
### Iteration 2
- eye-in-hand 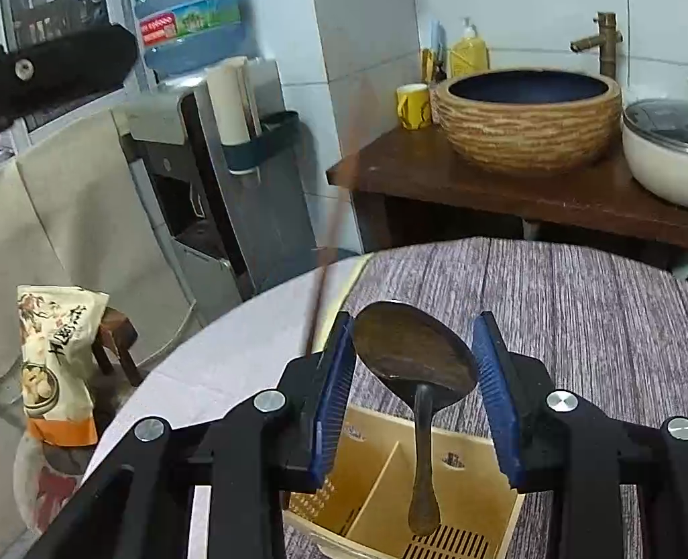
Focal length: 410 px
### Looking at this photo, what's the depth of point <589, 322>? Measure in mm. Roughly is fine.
Roughly 391 mm.


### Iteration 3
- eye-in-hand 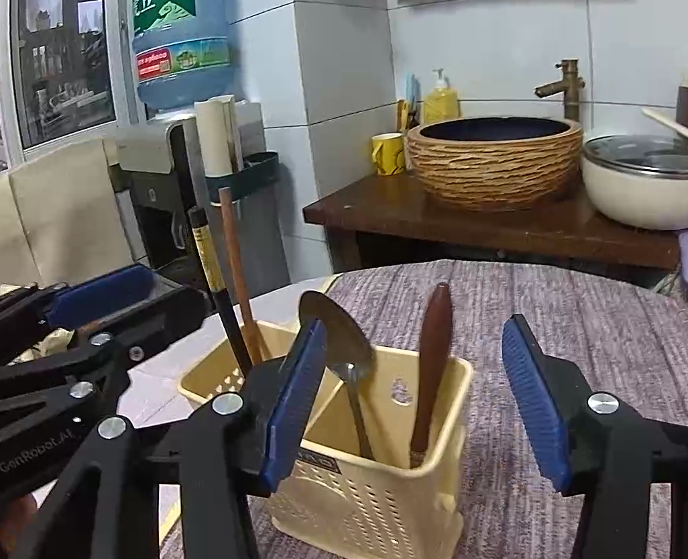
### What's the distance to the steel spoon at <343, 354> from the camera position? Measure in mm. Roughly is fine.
Around 216 mm.

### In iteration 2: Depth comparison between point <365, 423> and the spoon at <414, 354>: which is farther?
I think point <365, 423>.

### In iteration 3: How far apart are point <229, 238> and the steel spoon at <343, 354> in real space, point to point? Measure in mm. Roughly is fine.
They're about 94 mm apart.


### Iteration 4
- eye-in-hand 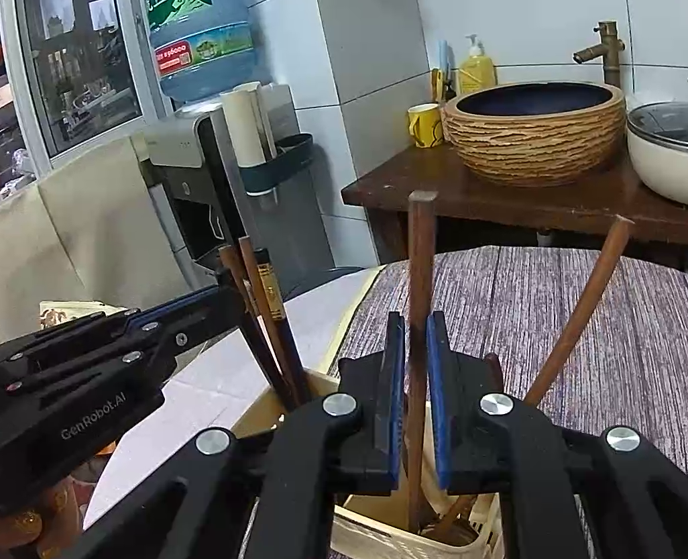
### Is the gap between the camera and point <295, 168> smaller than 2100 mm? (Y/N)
Y

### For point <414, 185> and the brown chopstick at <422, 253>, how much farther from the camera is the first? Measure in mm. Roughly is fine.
It's 732 mm farther away.

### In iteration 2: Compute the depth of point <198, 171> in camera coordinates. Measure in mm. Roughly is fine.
Its depth is about 835 mm.

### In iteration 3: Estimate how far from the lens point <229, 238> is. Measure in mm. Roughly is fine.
That's 238 mm.

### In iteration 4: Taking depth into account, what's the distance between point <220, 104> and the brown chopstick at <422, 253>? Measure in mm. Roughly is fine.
I get 844 mm.

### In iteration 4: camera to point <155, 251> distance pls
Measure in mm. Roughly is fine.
The depth is 1126 mm.

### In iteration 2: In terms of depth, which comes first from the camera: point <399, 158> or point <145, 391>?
Point <145, 391>.

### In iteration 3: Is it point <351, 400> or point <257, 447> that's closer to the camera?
The nearer one is point <257, 447>.

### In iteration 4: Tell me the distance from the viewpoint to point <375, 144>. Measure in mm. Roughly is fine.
Depth: 985 mm.

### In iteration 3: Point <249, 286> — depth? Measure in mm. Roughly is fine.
Around 1090 mm.

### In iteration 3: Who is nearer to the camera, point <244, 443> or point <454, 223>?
Point <244, 443> is in front.

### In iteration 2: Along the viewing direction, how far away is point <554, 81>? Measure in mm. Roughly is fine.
784 mm from the camera.

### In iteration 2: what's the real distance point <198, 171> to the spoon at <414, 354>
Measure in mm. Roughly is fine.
My estimate is 832 mm.

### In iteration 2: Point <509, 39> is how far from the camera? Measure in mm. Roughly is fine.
Maybe 862 mm.

